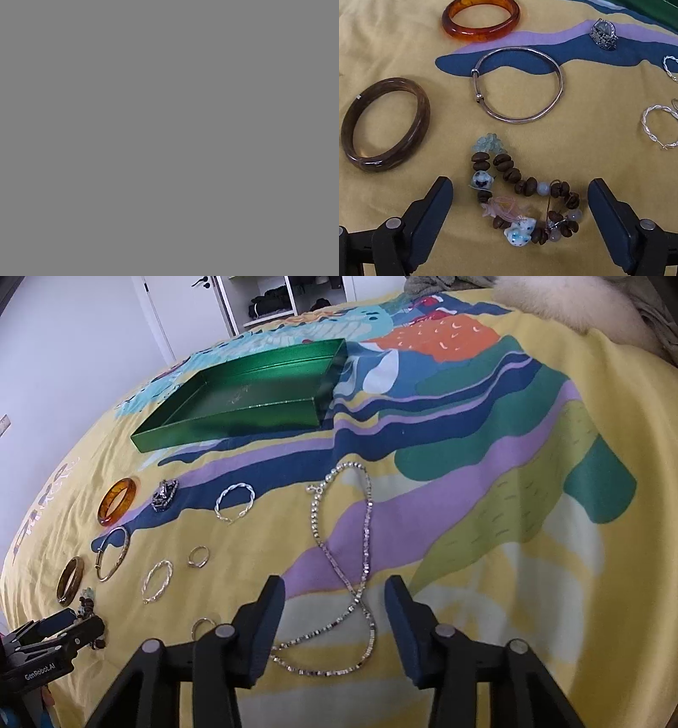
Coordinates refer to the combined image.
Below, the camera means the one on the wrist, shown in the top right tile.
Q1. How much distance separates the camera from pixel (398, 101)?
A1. 5.6 inches.

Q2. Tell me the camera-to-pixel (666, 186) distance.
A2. 4.6 inches.

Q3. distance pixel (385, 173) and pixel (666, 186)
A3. 7.3 inches.

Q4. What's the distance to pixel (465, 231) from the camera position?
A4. 4.2 inches.

